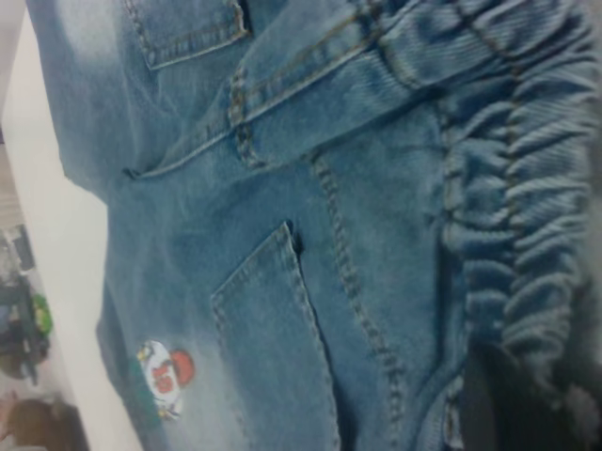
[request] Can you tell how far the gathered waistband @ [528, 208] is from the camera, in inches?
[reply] 5.8 inches
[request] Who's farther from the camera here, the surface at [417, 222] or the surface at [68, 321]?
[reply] the surface at [68, 321]
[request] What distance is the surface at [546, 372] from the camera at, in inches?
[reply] 4.9 inches
